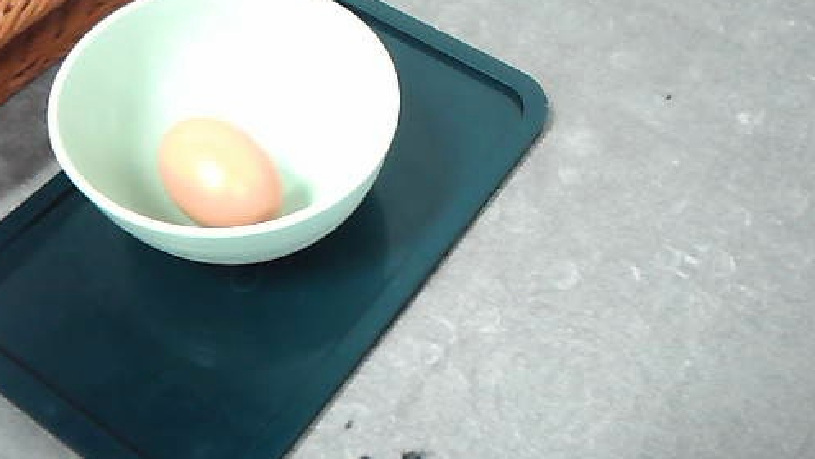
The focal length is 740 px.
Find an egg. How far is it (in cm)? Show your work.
Position in the image: (220, 174)
Edges: (159, 172), (279, 172)
Apparent size = 279 - 159 = 120 px
Actual size: about 4.7 cm
Depth = focal length * actual size / apparent size = 740 * 4.7 / 120 = 29.0 cm
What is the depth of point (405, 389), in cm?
29.9
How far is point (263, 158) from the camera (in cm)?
30.0
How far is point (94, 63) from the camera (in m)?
0.297
